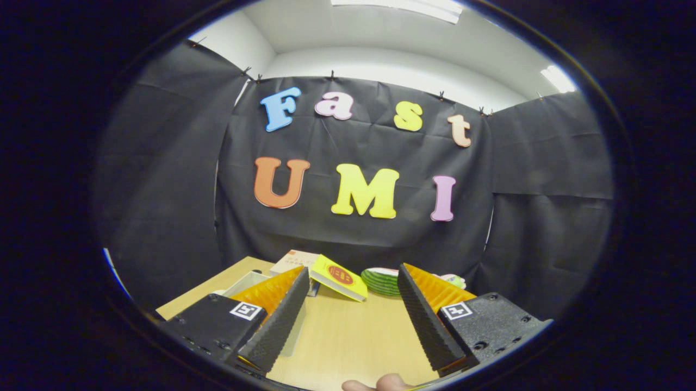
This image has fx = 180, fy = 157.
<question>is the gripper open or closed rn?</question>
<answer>Open</answer>
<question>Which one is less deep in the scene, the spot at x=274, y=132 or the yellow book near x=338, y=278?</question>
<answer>The yellow book near x=338, y=278</answer>
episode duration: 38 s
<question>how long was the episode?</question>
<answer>The episode lasted 38 s.</answer>
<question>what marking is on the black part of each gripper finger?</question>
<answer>A black and white square tag</answer>
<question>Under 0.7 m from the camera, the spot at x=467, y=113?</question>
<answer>No</answer>
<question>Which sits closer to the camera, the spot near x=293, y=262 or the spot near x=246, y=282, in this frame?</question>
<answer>The spot near x=246, y=282</answer>
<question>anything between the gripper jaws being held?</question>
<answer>No, nothing held</answer>
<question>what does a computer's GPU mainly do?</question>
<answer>It does many calculations in parallel, such as those for rendering graphics.</answer>
